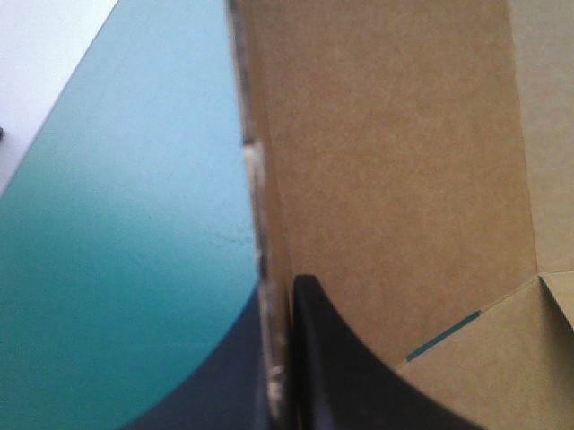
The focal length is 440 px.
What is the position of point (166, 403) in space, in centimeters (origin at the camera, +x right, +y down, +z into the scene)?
(-1.7, 3.1, 6.5)

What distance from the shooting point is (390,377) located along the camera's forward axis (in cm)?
7.1

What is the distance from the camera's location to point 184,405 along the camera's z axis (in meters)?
0.06

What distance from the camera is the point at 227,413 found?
6.1 cm

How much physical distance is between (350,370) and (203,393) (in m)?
0.02

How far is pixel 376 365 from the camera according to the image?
0.246ft

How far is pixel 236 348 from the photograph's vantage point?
0.267ft

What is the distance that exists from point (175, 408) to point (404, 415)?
3.2 cm

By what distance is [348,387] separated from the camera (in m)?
0.07

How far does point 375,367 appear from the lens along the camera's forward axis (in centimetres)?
7.4

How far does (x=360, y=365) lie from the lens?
0.07 metres

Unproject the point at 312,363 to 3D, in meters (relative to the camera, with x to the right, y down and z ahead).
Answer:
(0.005, 0.030, 0.077)

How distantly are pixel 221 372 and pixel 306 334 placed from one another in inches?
0.78

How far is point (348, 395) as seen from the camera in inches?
2.59

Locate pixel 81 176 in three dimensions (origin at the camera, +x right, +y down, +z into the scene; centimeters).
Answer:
(-19.1, -1.5, 42.3)
